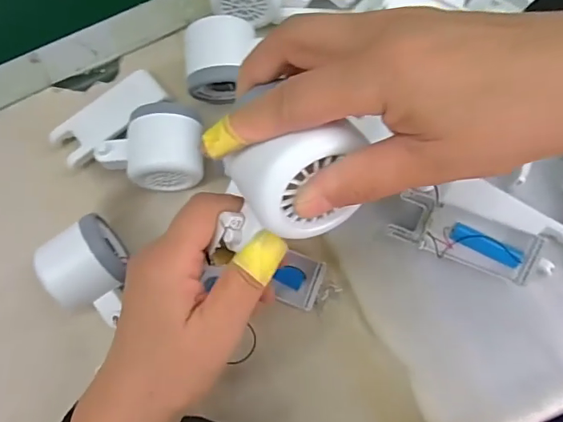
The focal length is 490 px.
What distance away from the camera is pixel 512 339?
38.5cm

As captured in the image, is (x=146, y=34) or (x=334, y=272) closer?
(x=334, y=272)

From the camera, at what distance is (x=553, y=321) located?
38.4 cm

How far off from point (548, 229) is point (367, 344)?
0.161 meters

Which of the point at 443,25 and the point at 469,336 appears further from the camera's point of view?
the point at 469,336

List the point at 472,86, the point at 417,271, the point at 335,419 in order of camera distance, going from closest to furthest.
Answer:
the point at 472,86, the point at 335,419, the point at 417,271

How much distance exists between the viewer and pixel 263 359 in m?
0.381

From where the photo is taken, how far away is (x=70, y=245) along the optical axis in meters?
0.350

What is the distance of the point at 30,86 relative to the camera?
0.414 m

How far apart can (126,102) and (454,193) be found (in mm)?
285

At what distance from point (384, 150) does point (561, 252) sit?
27.0 cm

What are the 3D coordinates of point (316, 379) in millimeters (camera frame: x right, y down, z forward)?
(25, 127, 375)

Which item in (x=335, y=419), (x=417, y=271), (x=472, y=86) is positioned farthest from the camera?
(x=417, y=271)

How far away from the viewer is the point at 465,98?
16.8cm

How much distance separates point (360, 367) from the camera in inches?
14.64

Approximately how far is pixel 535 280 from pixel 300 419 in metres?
0.206

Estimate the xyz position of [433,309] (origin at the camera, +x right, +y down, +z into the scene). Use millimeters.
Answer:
(117, 77, 396)

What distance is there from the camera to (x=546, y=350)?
38.0cm

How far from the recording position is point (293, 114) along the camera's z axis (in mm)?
186

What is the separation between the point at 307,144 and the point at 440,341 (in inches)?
10.11

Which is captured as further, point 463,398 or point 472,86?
point 463,398

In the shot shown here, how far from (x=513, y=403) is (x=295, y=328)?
164mm

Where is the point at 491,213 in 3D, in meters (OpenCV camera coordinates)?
(0.163, 0.001, 0.401)
